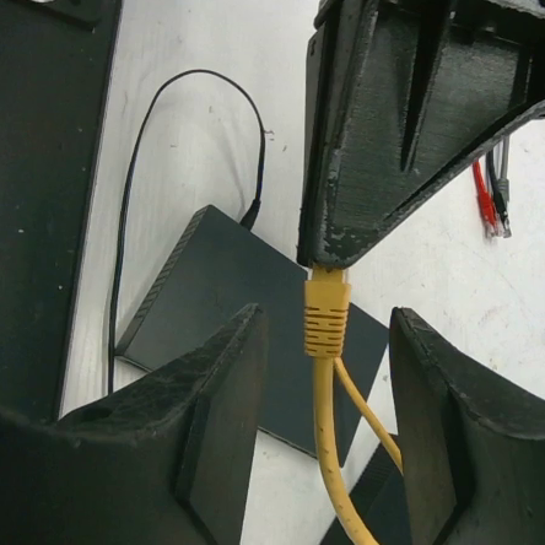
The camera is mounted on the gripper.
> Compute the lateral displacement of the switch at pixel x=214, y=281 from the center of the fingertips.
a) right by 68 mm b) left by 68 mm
b
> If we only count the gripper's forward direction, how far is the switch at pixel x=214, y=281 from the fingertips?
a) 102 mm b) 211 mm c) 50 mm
a
